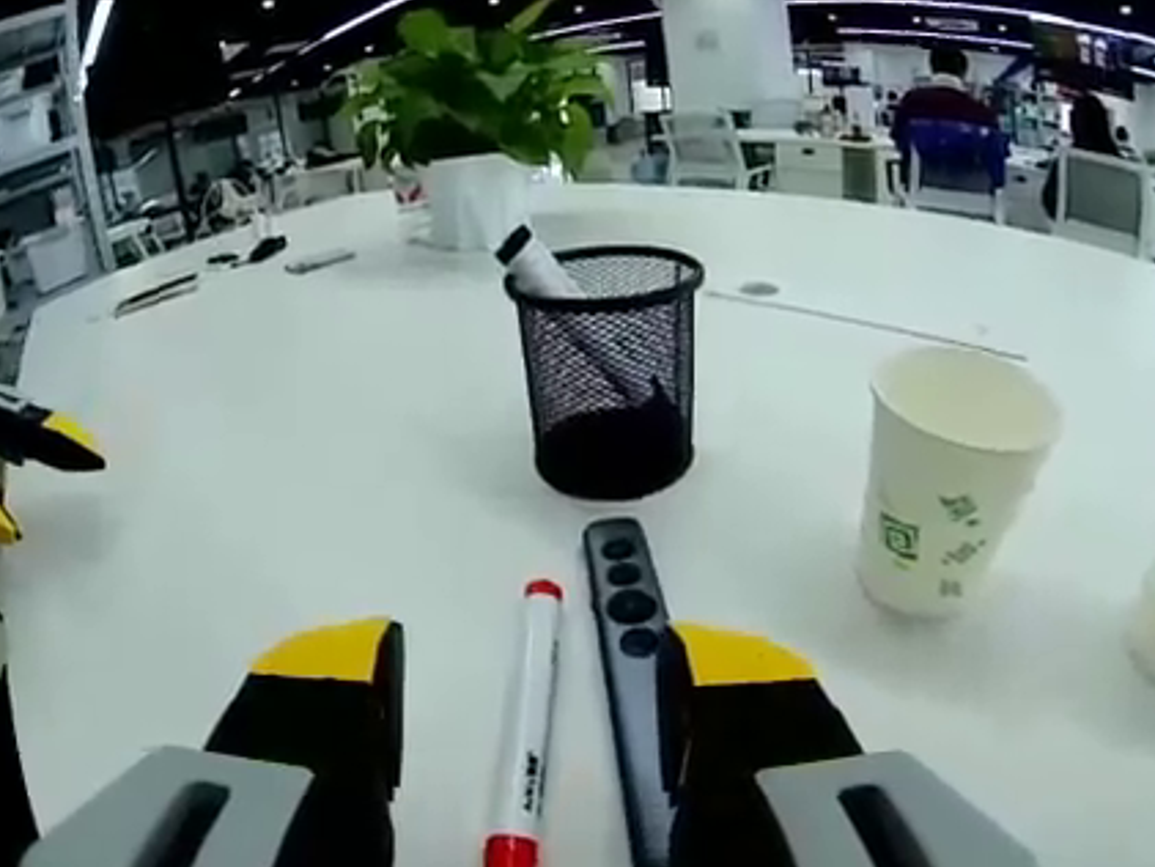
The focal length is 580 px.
Which is nearer to us in this shot, the potted plant seen at x=475, y=102 or the pen holder seen at x=610, y=349?
Answer:
pen holder
Check whether the width of the pen holder seen at x=610, y=349 is under 3.8 centimeters.
Answer:
no
what is distance of the red-capped whiteboard marker seen at x=511, y=849 to the camera
I need it in cm. Number only.
Answer:
10.8
